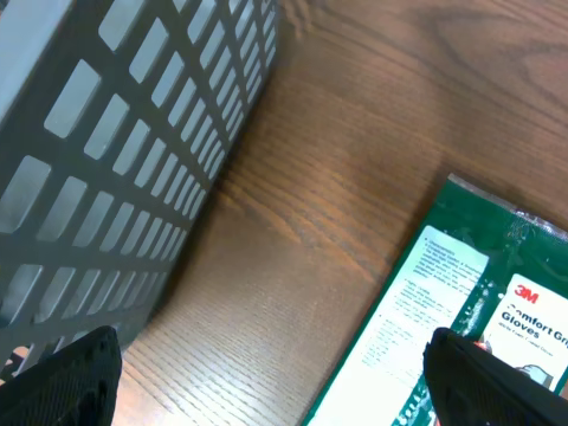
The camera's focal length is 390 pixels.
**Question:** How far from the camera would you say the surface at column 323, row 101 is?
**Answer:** Approximately 374 mm

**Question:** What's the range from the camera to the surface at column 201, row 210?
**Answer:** Approximately 360 mm

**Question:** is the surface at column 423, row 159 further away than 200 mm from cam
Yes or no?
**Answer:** Yes

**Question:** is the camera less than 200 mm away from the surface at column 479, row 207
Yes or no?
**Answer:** No

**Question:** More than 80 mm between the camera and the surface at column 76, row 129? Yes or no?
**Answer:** Yes

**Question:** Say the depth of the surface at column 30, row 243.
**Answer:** Approximately 142 mm

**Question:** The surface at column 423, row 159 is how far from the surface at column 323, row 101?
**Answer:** Approximately 108 mm

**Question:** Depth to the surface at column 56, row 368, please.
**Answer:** Approximately 71 mm

